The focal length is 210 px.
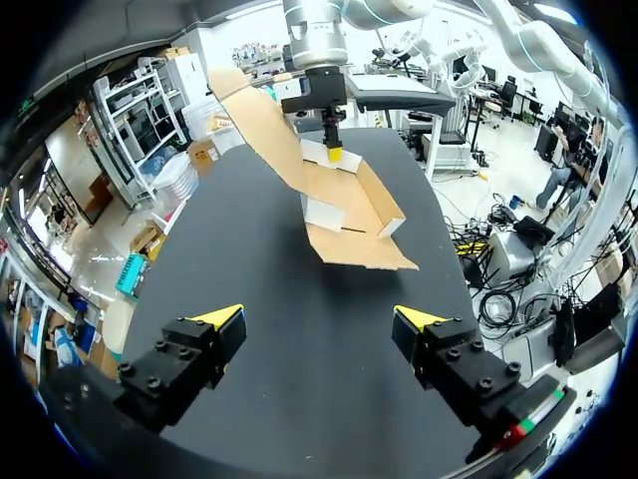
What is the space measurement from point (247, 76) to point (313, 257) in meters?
5.050

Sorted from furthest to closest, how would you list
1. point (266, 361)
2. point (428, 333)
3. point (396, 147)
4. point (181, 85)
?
1. point (181, 85)
2. point (396, 147)
3. point (266, 361)
4. point (428, 333)

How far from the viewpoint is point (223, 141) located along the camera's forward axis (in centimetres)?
116.3

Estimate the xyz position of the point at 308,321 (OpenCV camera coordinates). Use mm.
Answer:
(-18, 127, 287)

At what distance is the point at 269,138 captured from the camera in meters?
0.200

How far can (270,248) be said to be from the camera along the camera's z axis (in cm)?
38.5

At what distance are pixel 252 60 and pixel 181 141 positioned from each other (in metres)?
2.561

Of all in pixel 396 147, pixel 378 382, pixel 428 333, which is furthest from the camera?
pixel 396 147

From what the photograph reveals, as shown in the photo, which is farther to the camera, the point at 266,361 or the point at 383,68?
the point at 383,68

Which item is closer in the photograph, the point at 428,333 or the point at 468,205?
the point at 428,333

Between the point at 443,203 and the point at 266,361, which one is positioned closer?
the point at 266,361

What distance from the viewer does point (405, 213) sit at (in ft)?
1.295

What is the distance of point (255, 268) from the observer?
0.360 m

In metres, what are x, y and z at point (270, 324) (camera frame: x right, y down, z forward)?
(-0.075, 0.136, 0.290)

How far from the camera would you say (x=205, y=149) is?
5.419ft

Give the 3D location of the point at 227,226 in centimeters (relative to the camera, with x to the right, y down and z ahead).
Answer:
(-21.2, -1.9, 44.9)

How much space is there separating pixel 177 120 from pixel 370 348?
13.926 ft

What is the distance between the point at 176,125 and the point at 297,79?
7.572ft

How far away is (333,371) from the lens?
0.234 metres

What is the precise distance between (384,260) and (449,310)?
139mm

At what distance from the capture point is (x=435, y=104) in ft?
3.396

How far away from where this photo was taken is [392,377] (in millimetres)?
215

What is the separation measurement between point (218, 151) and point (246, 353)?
134.2 centimetres
